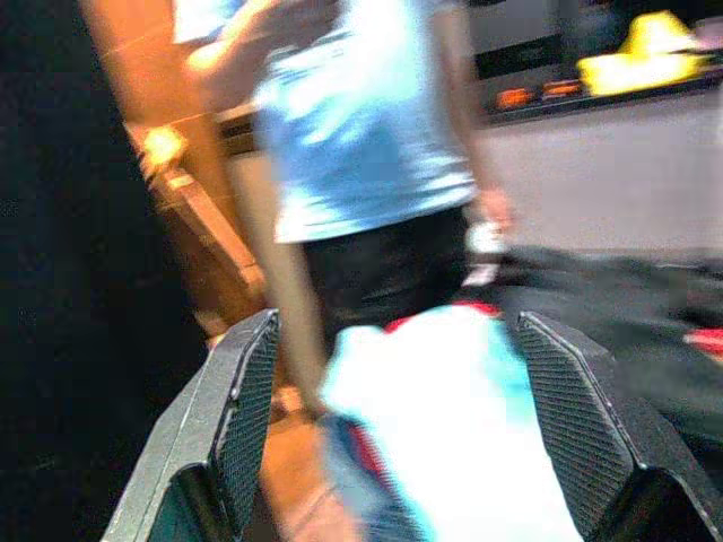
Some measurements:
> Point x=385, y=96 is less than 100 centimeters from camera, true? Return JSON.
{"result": true}
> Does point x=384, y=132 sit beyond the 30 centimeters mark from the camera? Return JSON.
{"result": true}
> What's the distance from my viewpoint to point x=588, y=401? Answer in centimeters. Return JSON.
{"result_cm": 8.2}
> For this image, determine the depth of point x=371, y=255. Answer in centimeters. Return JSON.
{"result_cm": 65.3}
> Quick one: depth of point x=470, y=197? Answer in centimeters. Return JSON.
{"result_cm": 70.2}
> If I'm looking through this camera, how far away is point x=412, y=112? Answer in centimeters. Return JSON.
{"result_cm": 63.5}
